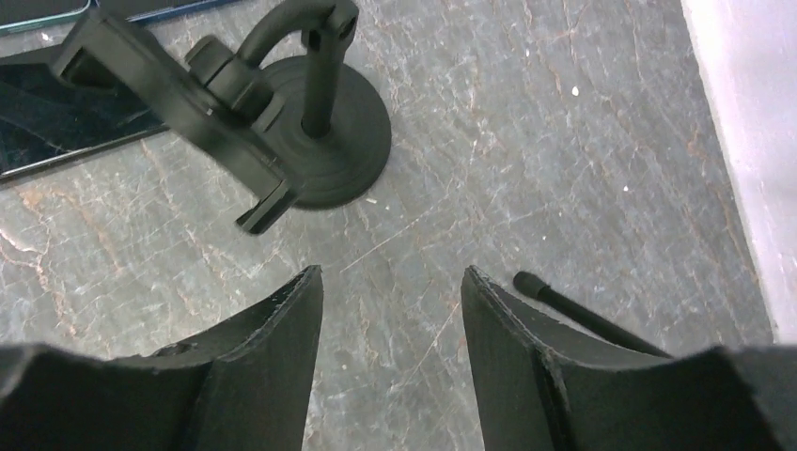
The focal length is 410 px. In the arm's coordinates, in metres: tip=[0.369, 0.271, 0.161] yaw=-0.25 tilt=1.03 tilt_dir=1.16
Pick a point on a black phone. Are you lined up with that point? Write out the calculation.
Black phone: at (65, 122)
Spot straight below the gripper: (338, 274)
Gap right in the picture ~ -0.176 m
Gap up in the picture ~ 0.094 m
Picture right, in the arm's axes = (cos(yaw), sin(yaw)) = (cos(-0.25), sin(-0.25)) = (0.969, -0.247)
Picture up, in the arm's axes = (-sin(yaw), cos(yaw)) = (0.247, 0.969)
Move = gap right * picture right + gap up * picture up = -0.176 * (0.969, -0.247) + 0.094 * (0.247, 0.969) = (-0.147, 0.135) m
New position = tip + move = (0.369, 0.271) + (-0.147, 0.135) = (0.222, 0.406) m
Length of the move = sqrt((-0.147)**2 + 0.135**2) = 0.200 m
Lined up (within 0.02 m)? 0.200 >= 0.02, so no
